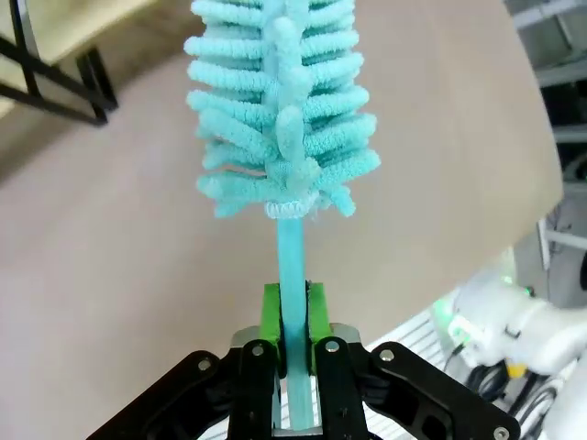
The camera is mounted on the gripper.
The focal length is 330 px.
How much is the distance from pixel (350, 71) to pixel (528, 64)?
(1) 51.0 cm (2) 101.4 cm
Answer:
(1) 51.0 cm
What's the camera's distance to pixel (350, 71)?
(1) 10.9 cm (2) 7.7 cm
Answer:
(1) 10.9 cm
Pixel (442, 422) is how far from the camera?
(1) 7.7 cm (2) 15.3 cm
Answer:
(1) 7.7 cm
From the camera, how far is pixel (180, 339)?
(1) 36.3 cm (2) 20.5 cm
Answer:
(1) 36.3 cm
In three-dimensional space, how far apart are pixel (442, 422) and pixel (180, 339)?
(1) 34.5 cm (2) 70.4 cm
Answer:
(1) 34.5 cm
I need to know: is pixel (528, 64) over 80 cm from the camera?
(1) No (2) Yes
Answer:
(1) No
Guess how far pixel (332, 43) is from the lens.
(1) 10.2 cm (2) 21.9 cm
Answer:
(1) 10.2 cm
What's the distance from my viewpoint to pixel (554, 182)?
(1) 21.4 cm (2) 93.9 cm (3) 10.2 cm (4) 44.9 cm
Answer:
(4) 44.9 cm
